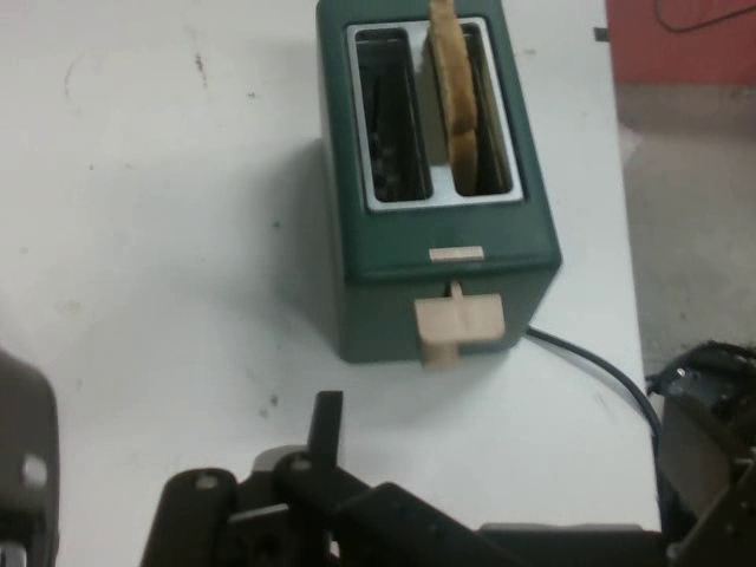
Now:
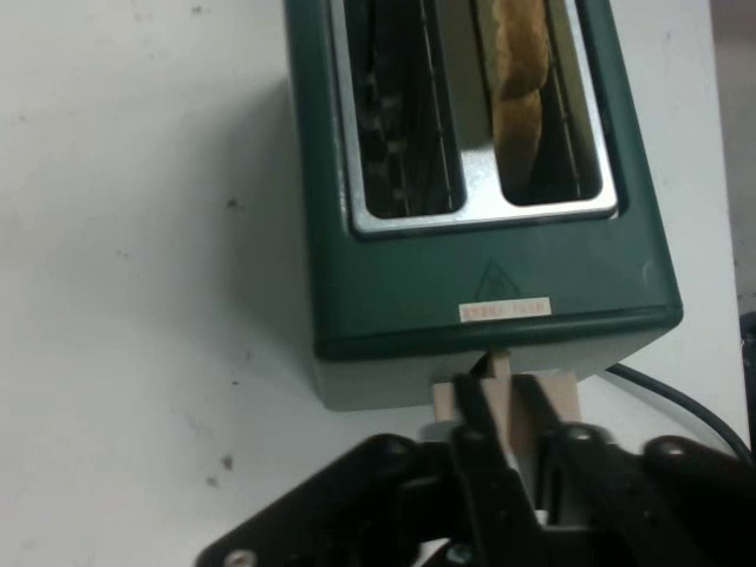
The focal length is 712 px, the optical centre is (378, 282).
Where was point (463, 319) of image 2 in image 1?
[432, 257]
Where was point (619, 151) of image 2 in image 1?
[523, 166]
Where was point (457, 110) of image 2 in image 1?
[428, 144]
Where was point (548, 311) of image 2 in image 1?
[481, 254]
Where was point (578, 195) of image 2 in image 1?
[500, 192]
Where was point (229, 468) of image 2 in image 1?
[275, 405]
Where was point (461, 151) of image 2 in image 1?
[430, 167]
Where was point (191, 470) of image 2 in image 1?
[247, 403]
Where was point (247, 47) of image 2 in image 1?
[287, 121]
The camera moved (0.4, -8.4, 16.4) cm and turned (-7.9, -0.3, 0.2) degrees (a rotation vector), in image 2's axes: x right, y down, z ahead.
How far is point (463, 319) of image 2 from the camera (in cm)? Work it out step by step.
Match in image 1: (432, 257)
Lens distortion: small
Corrected for the turn = (432, 257) rotated by (7.9, 0.3, -0.2) degrees = (436, 157)
Disparity in y = 157 − 319 = -162 px
Pixels from centre = 157 − 282 = -125 px
Depth = (focal length × move down − pixels from centre × move ahead) / disparity = (712 × (-8.4) − (-125) × 16.4) / (-162) = (-5980.8 − (-2050)) / (-162) = -3930.8 / (-162) = 24.3 cm
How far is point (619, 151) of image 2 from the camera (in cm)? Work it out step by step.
Match in image 1: (523, 166)
Lens distortion: small
Corrected for the turn = (523, 166) rotated by (7.9, 0.3, -0.2) degrees = (531, 62)
Disparity in y = 62 − 151 = -89 px
Pixels from centre = 62 − 282 = -220 px
Depth = (focal length × move down − pixels from centre × move ahead) / disparity = (712 × (-8.4) − (-220) × 16.4) / (-89) = (-5980.8 − (-3608)) / (-89) = -2372.8 / (-89) = 26.7 cm
